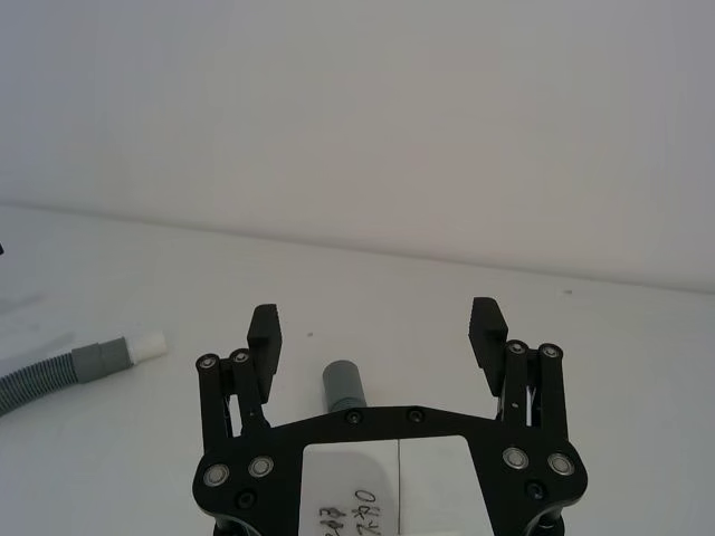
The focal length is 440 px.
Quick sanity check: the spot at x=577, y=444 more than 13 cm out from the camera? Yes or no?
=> yes
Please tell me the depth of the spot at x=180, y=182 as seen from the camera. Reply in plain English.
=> The estimated depth of the spot at x=180, y=182 from the camera is 48.6 cm.
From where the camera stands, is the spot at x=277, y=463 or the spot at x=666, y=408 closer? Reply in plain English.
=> Of the spot at x=277, y=463 and the spot at x=666, y=408, nearest the camera position is the spot at x=277, y=463.
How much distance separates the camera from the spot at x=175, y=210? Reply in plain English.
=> Seen from the camera, the spot at x=175, y=210 lies at a depth of 50.9 cm.
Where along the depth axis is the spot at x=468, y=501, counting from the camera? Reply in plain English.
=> From the viewpoint of this photo, the spot at x=468, y=501 is 9.7 cm away.
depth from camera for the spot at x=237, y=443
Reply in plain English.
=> The estimated depth of the spot at x=237, y=443 from the camera is 11.2 cm.
